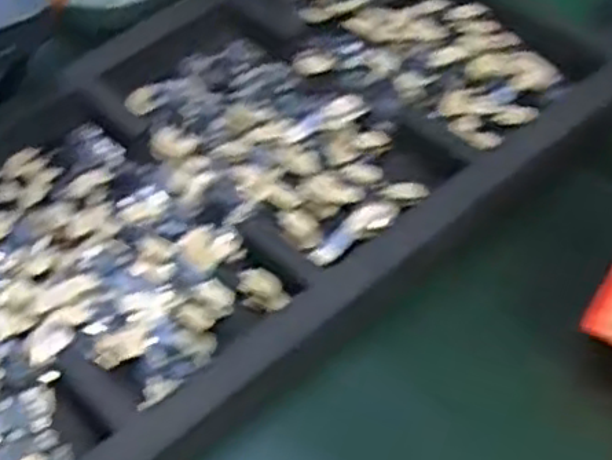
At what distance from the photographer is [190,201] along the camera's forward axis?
0.45m

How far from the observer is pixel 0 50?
16.95 inches

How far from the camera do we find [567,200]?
499 mm

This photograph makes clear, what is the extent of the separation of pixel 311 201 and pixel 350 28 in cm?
13.2

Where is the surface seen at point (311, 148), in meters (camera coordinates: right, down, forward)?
(0.000, -0.044, 0.482)

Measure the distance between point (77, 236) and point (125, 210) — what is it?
0.03m

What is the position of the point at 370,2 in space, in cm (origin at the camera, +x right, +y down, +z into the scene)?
(3.5, -13.8, 55.8)

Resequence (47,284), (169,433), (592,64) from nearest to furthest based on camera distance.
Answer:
(169,433)
(47,284)
(592,64)

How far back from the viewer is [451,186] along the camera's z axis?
45.6 centimetres

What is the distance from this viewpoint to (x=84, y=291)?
407 millimetres

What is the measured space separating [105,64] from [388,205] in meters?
0.19

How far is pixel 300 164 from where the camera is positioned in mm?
478

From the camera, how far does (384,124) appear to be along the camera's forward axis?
0.49 meters

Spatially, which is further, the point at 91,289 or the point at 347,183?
the point at 347,183

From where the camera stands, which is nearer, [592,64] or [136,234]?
[136,234]

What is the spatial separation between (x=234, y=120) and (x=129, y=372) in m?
0.17

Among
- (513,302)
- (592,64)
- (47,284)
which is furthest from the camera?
(592,64)

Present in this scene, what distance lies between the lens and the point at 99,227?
431 millimetres

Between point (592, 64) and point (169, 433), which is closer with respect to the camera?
point (169, 433)

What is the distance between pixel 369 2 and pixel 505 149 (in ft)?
0.48

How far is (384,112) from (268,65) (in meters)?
0.08

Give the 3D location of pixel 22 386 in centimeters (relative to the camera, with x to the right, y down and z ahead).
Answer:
(-13.2, 7.2, 37.5)

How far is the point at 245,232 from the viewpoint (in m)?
0.44
